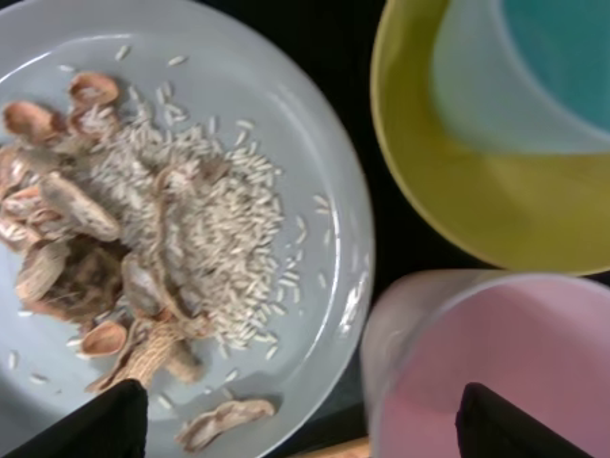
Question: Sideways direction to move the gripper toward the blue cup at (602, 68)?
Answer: Right.

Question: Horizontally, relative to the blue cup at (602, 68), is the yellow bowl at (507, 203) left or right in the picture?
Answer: Left.

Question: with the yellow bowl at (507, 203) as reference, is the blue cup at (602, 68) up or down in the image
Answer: Up.

